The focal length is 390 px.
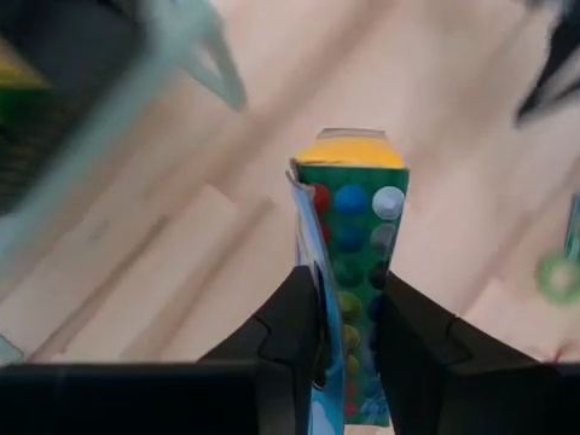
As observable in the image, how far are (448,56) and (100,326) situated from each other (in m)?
0.428

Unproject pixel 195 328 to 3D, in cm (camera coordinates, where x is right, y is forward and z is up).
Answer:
(-8.8, 36.6, -10.3)

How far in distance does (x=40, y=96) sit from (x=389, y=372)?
1.382ft

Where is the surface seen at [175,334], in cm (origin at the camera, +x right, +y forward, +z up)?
(-10.5, 36.5, -10.8)

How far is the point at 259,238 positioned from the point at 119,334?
15.5 cm

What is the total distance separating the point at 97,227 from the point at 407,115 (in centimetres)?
31.7

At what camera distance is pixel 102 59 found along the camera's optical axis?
1.258 feet

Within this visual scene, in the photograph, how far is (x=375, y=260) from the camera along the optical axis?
0.083 meters

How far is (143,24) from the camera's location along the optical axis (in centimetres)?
38.7

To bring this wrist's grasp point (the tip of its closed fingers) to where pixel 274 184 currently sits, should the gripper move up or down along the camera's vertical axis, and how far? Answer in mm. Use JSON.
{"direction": "up", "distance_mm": 52}

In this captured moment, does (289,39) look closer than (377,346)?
No

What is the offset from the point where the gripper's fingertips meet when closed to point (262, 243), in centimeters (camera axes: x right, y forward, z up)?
(-4.1, 26.4, -0.5)

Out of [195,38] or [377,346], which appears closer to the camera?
[377,346]

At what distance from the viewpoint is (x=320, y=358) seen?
90 mm

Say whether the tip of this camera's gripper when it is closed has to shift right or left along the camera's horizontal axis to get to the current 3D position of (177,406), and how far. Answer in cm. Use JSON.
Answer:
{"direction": "left", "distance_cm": 2.5}

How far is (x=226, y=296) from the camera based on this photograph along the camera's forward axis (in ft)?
1.209

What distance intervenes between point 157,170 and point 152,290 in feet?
0.368

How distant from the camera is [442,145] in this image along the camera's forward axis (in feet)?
1.257

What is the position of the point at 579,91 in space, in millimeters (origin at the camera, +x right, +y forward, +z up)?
(215, 280, 94)

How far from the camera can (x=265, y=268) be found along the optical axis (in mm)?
371

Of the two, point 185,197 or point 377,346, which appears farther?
point 185,197

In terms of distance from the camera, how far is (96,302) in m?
0.366

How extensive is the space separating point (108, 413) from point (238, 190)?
344 mm

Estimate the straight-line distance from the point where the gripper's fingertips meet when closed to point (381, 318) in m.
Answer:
0.023

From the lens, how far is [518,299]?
373 mm
